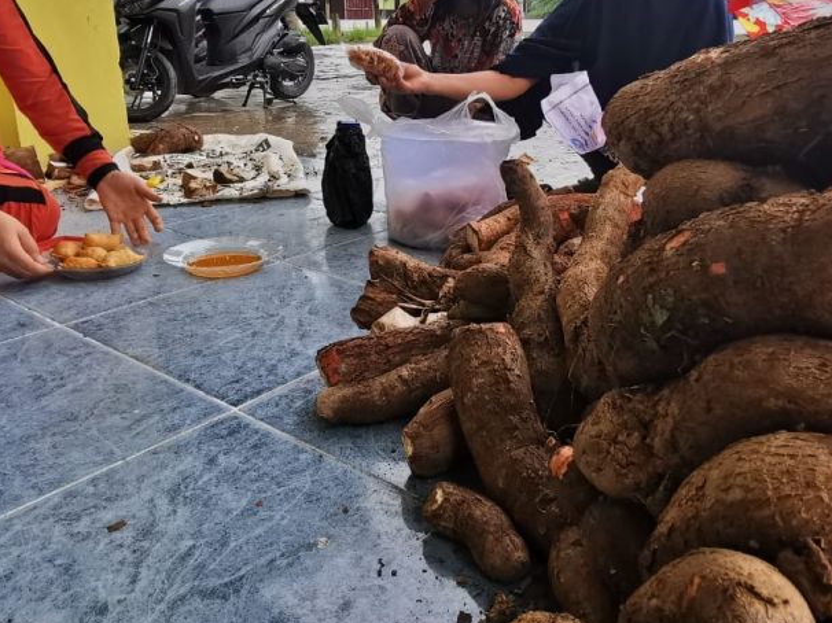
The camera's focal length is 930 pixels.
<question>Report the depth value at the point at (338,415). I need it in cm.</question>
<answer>125.6 cm</answer>
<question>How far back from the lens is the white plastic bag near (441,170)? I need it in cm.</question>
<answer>187.6 cm</answer>
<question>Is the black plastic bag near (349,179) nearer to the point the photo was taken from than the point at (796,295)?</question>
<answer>No</answer>
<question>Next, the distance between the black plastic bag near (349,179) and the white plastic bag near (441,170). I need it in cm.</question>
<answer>26.3 cm</answer>
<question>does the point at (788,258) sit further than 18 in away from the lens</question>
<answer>Yes</answer>
